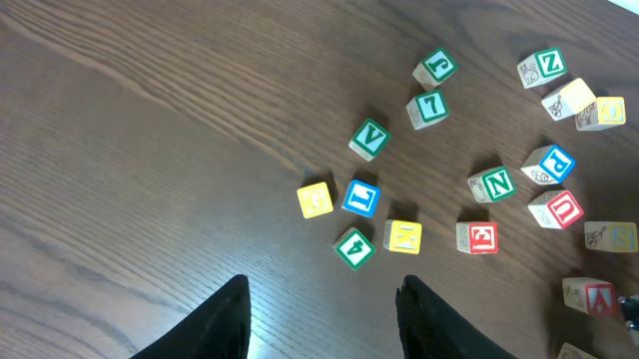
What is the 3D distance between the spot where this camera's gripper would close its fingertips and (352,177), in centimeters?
26.5

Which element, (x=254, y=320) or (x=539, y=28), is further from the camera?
(x=539, y=28)

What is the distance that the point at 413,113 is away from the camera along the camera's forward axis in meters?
0.349

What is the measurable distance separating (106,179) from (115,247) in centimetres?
7.3

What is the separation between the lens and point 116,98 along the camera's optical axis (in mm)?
355

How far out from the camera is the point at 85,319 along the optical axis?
33.3cm

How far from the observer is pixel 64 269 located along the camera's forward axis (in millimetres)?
337

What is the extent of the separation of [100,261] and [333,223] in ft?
0.820

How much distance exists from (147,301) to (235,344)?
0.312 meters

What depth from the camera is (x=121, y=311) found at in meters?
0.335

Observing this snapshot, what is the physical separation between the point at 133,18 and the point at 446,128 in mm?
376

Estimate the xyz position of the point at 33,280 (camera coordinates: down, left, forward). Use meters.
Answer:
(0.105, 0.301, 0.335)

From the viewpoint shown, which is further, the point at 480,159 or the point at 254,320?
the point at 480,159

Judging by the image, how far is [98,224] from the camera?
1.122 feet

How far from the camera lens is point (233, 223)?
347 mm

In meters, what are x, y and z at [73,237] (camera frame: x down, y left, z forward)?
(0.062, 0.263, 0.340)

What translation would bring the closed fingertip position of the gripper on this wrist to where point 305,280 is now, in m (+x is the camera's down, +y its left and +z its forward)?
(0.073, 0.017, 0.248)

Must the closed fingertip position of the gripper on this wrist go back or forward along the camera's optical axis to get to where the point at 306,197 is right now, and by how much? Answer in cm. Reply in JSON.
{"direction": "forward", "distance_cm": 22.7}

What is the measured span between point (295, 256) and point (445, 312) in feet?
0.937

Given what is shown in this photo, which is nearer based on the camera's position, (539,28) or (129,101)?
(129,101)

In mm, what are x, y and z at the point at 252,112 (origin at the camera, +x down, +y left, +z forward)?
(-75, 77, 358)

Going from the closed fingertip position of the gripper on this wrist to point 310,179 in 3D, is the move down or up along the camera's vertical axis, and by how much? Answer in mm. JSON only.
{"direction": "up", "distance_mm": 34}

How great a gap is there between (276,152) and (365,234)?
0.132 metres

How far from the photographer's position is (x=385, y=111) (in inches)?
14.30

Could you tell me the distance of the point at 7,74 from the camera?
13.91 inches
